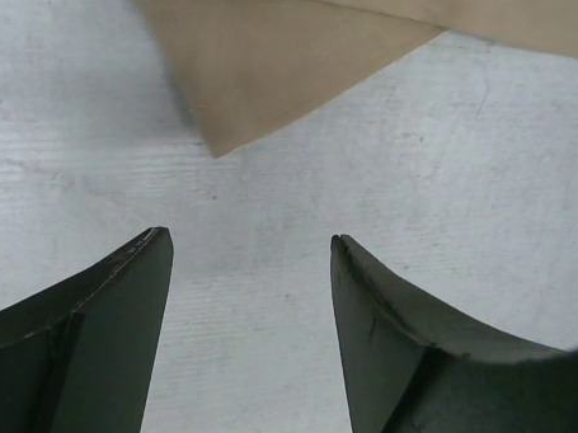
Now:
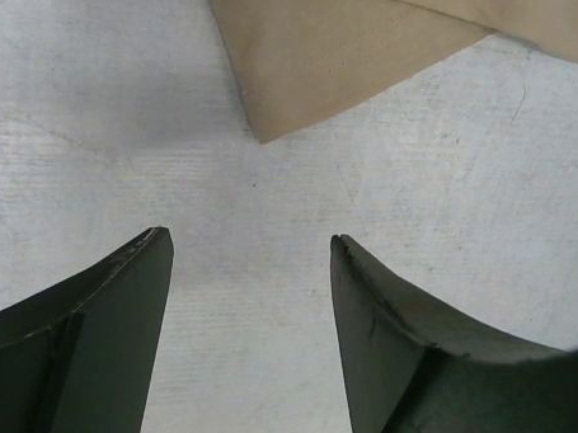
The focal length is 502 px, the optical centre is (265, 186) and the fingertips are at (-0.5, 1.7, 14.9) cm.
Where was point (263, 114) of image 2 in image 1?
[214, 128]
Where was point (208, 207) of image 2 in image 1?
[171, 222]
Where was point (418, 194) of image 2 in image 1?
[385, 195]
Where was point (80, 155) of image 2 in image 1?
[37, 181]
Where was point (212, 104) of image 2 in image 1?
[163, 122]
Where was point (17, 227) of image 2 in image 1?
out of view
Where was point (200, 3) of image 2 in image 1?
[138, 25]
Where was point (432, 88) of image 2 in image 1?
[388, 89]
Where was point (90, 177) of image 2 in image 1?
[50, 200]
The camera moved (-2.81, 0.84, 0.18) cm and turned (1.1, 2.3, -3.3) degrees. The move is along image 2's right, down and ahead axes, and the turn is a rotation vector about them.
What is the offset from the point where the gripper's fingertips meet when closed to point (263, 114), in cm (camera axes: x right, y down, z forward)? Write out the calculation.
Match in image 1: (214, 128)
Lens distortion: small
With the camera's turn undone = (214, 128) rotated by (-1.1, -2.3, 3.3) degrees = (197, 134)
Parallax in x = 197 − 263 = -66 px
Pixels from centre = 197 − 265 = -68 px
Depth = (focal length × move right − pixels from centre × move ahead) / parallax = (502 × (-2.81) − (-68) × 0.18) / (-66) = (-1410.62 − (-12.24)) / (-66) = -1398.38 / (-66) = 21.2 cm
Right of the camera = (x − centre x) × depth / focal length = (263 − 265) × 21.2 / 502 = -0.1 cm
Down from the camera = (y − centre y) × depth / focal length = (114 − 186) × 21.2 / 502 = -3.0 cm
From the fingertips = (right, down, depth) − fingertips = (-0.1, -3.0, 21.2) − (-0.5, 1.7, 14.9) = (0.4, -4.7, 6.3) cm
Would the fingertips close on that exact spot? no
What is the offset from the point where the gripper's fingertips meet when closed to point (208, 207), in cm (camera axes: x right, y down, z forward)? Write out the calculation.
Match in image 1: (171, 222)
Lens distortion: small
With the camera's turn undone = (171, 222) rotated by (-1.1, -2.3, 3.3) degrees = (148, 226)
Parallax in x = 148 − 208 = -60 px
Pixels from centre = 148 − 265 = -117 px
Depth = (focal length × move right − pixels from centre × move ahead) / parallax = (502 × (-2.81) − (-117) × 0.18) / (-60) = (-1410.62 − (-21.06)) / (-60) = -1389.56 / (-60) = 23.2 cm
Right of the camera = (x − centre x) × depth / focal length = (208 − 265) × 23.2 / 502 = -2.6 cm
Down from the camera = (y − centre y) × depth / focal length = (207 − 186) × 23.2 / 502 = 1.0 cm
From the fingertips = (right, down, depth) − fingertips = (-2.6, 1.0, 23.2) − (-0.5, 1.7, 14.9) = (-2.1, -0.7, 8.3) cm
Would the fingertips close on that exact spot? no
